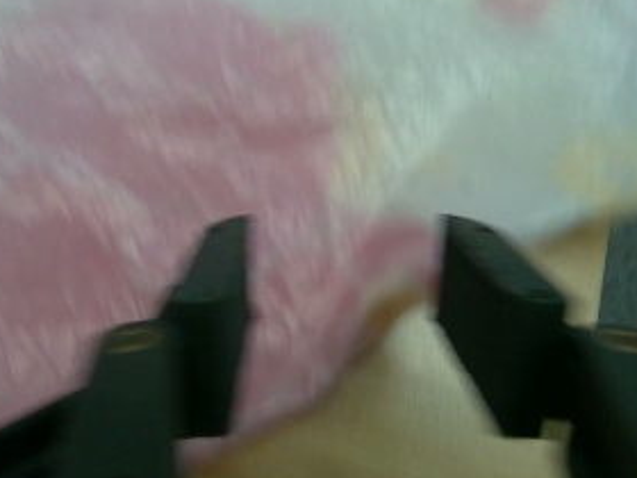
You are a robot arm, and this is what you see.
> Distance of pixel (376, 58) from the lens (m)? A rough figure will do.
about 0.17 m
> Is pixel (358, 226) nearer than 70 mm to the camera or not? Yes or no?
no
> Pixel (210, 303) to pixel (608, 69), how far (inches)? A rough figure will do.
about 7 in
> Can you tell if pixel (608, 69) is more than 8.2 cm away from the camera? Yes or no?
yes
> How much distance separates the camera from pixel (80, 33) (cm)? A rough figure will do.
about 16 cm
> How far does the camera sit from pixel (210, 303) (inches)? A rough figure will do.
about 3 in
